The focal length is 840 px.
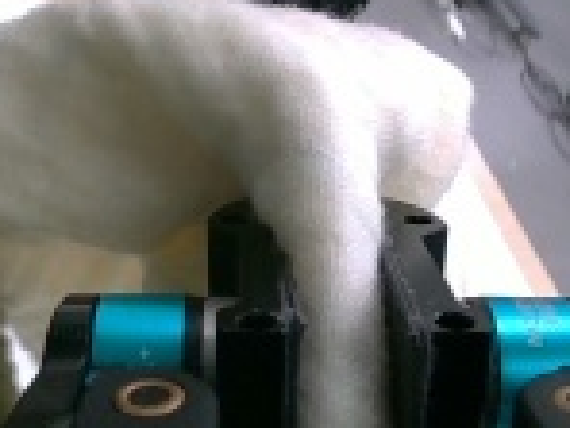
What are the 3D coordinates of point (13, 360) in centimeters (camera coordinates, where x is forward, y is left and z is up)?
(13.9, 4.6, -2.5)

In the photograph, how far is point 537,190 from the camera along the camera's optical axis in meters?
2.73

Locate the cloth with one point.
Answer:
[194,121]

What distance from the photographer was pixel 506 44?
340.1cm

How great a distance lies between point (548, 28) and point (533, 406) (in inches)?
162.26

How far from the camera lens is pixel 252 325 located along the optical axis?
0.261ft

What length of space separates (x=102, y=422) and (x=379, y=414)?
1.27 inches

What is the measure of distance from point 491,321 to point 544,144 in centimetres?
312.3

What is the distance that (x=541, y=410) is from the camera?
0.228 ft

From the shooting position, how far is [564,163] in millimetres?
3090

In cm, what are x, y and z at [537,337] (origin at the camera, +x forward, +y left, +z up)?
(8.1, -2.4, -1.2)

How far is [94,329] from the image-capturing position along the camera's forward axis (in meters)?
0.08

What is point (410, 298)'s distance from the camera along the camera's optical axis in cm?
8.5

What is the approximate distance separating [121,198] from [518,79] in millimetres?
3309

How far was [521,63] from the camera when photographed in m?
3.39
